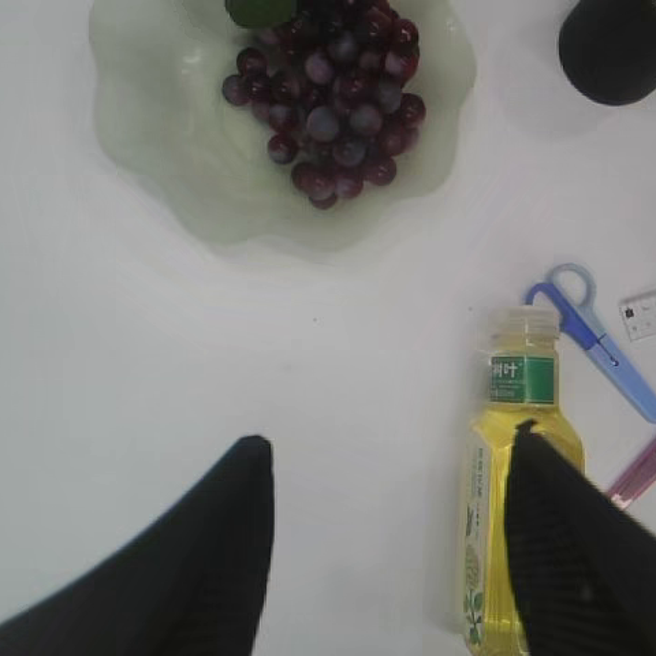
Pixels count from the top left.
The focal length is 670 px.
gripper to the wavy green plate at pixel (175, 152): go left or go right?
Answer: left
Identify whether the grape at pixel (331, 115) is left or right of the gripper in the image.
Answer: left
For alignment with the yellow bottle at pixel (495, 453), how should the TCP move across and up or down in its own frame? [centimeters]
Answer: right by 6.2 centimeters and down by 14.2 centimeters
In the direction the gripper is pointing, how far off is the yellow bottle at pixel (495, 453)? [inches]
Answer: about 8.9 inches
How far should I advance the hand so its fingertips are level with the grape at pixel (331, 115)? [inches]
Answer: about 11.2 inches
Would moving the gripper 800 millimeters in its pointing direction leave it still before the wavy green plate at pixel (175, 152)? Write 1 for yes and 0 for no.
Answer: 0
